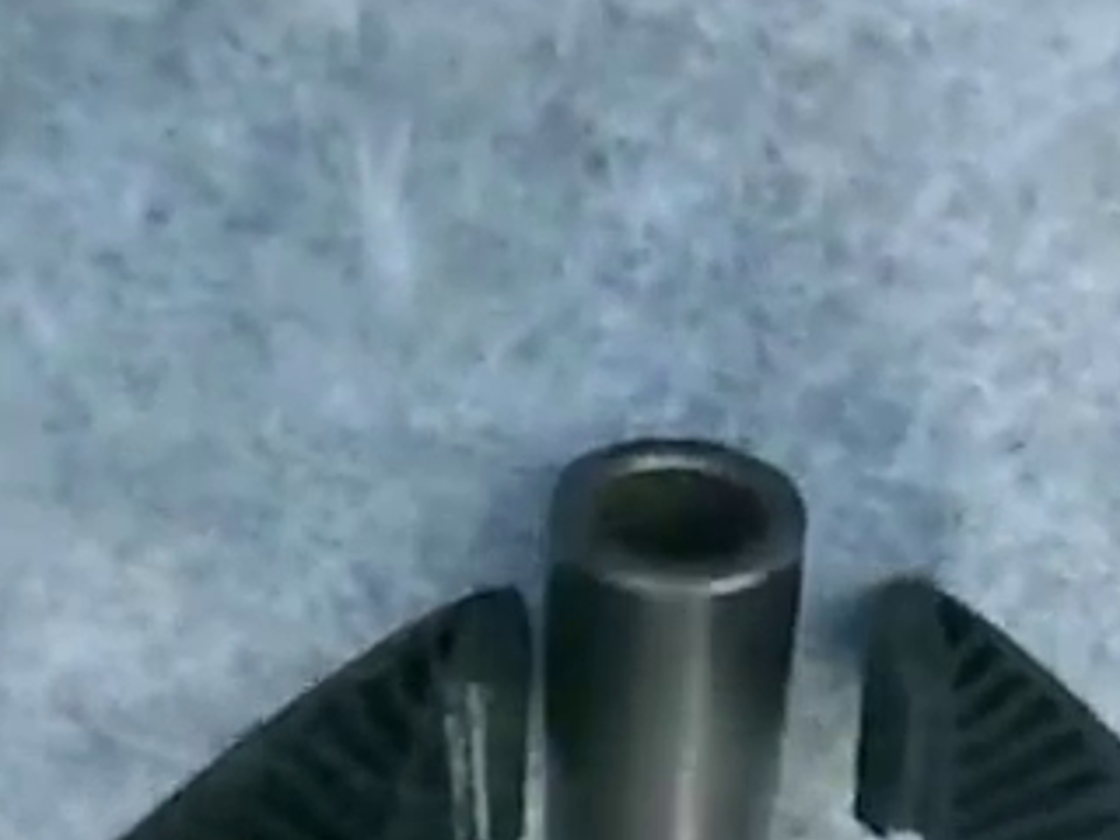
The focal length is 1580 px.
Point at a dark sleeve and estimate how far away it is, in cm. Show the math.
Position in the image: (670, 680)
Edge pixels: (544, 683), (785, 698)
Span in the image = √((785 − 544)² + (698 − 683)²) = 241 px
Actual span ≈ 1.7 cm
Depth = focal length × actual span ÷ span in the image = 1580 × 1.7 ÷ 241 = 11.1 cm
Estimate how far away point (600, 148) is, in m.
0.10
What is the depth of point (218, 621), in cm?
12.6
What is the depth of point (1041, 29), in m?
0.10
